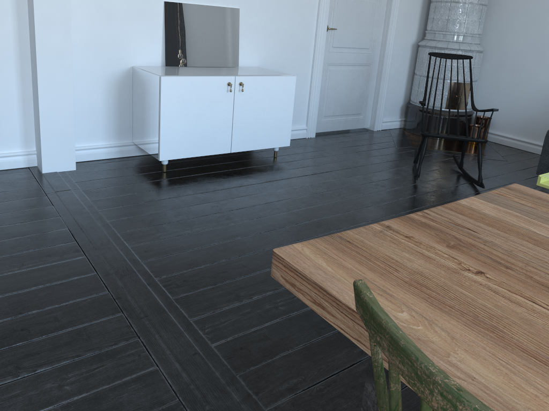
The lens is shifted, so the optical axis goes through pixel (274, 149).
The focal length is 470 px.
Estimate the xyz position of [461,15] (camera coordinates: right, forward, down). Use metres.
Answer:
(2.02, 5.10, -1.45)

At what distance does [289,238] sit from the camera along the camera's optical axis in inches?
104

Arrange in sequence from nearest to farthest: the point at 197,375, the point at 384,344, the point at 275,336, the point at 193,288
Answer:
the point at 384,344, the point at 197,375, the point at 275,336, the point at 193,288

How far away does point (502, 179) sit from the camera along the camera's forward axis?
411 cm

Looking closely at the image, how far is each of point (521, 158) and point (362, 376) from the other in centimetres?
396

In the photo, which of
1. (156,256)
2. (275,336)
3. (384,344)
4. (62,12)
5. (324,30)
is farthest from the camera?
(324,30)

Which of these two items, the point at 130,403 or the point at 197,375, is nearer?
the point at 130,403

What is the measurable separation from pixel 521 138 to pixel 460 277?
4910 millimetres

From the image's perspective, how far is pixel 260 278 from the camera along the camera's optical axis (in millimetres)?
2228

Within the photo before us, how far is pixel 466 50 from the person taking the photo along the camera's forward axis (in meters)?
5.14

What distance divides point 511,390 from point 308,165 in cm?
338

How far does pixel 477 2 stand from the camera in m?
5.07

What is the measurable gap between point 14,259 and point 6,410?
0.94 meters

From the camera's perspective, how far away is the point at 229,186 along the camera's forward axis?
3.37 metres

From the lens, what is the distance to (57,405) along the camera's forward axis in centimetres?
143

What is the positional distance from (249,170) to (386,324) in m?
3.15

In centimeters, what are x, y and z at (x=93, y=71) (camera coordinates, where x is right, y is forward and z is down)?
(-135, 352, -58)

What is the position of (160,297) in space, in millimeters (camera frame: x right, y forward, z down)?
(-484, 2006, 632)

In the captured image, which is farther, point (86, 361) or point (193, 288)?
point (193, 288)

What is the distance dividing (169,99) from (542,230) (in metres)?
2.62

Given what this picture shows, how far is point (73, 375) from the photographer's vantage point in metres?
1.55

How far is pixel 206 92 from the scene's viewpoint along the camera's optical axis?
350cm

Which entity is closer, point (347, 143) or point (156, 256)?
point (156, 256)
